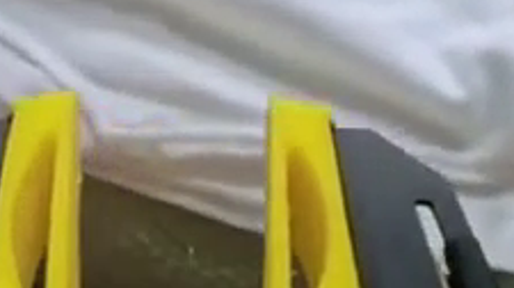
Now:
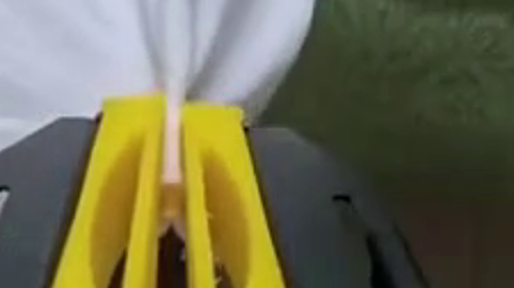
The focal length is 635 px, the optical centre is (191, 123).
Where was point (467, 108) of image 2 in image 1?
out of view
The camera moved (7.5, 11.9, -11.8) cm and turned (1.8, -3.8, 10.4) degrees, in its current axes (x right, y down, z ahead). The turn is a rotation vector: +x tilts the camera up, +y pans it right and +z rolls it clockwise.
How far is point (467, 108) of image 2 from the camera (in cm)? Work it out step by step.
Same point in image 1: out of view, so can't triangulate
Depth by eye: about 32.8 cm
